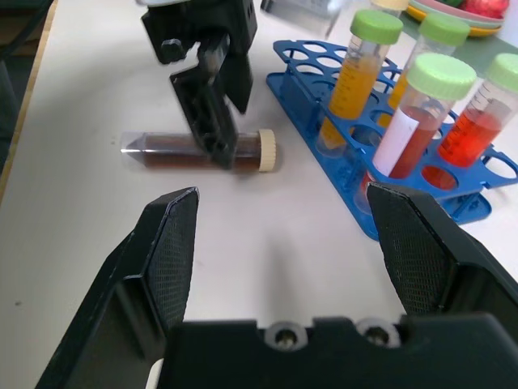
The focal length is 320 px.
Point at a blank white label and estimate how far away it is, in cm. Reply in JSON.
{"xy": [400, 131], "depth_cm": 18.6}
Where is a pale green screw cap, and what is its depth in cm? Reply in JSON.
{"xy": [378, 27], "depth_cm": 20.1}
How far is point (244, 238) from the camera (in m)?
0.212
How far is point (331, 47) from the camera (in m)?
0.353
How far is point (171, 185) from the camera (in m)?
0.234
